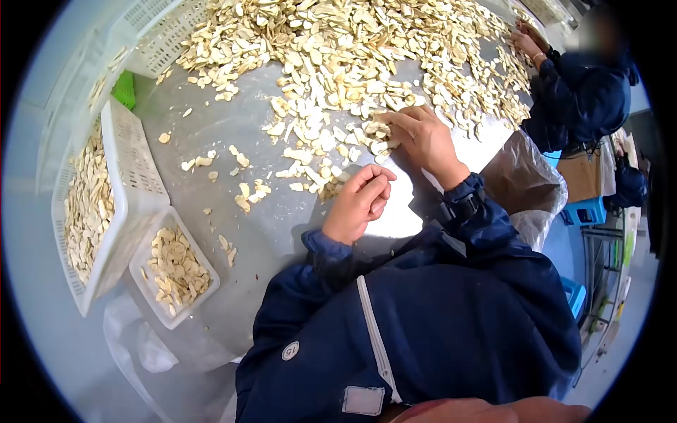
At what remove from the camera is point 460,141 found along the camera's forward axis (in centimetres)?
38.9

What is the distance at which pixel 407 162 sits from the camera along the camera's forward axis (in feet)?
1.294

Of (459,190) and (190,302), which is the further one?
(190,302)

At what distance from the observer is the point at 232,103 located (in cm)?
39.2

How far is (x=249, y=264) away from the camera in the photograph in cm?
38.8

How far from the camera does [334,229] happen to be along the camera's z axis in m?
0.325

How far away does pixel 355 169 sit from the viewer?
392 millimetres

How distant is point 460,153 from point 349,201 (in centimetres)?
27.5

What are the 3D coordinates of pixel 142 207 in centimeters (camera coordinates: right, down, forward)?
(-35.6, 0.6, 28.9)

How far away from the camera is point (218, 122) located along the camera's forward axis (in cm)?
39.1

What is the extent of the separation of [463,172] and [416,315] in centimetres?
23.8

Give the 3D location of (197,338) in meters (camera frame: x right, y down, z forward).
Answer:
(-0.339, 0.339, 0.387)

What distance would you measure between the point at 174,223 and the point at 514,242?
2.130 feet

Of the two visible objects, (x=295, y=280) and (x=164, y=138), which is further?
(x=164, y=138)

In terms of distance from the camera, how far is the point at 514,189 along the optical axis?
67.3 centimetres

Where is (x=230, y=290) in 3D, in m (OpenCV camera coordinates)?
(-0.209, 0.179, 0.386)

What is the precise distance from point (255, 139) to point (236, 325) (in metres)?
0.398

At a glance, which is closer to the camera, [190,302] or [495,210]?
[495,210]

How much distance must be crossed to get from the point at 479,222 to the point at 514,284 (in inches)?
6.29

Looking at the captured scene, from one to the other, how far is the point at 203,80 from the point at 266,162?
277mm

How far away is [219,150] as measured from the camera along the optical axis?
390mm
